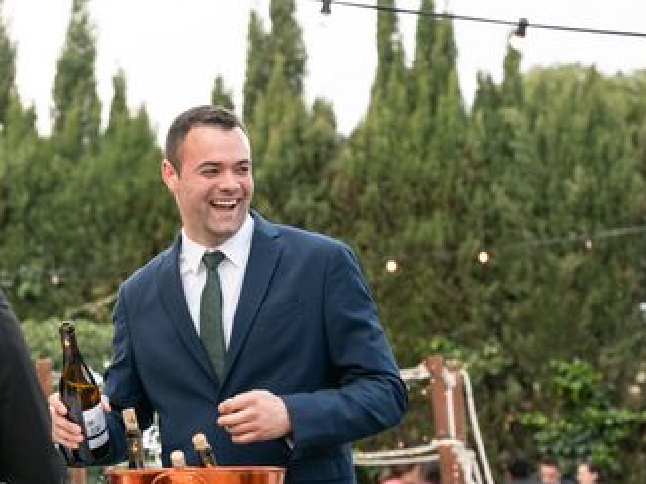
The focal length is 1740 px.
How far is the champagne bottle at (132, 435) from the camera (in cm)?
324.8
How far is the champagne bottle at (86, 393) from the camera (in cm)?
364.5
